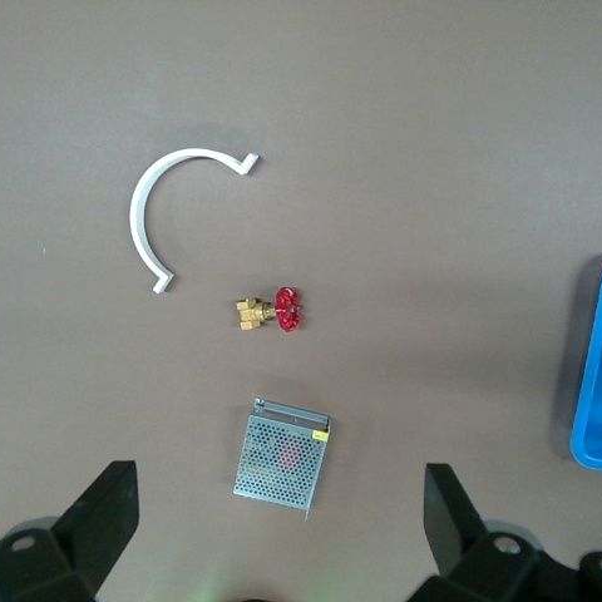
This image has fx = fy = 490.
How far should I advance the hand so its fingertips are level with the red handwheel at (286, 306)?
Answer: Something like 39.4 centimeters.
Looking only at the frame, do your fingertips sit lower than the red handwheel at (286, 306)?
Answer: Yes.
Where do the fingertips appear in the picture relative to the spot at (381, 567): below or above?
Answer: In the picture, the fingertips are above the spot at (381, 567).
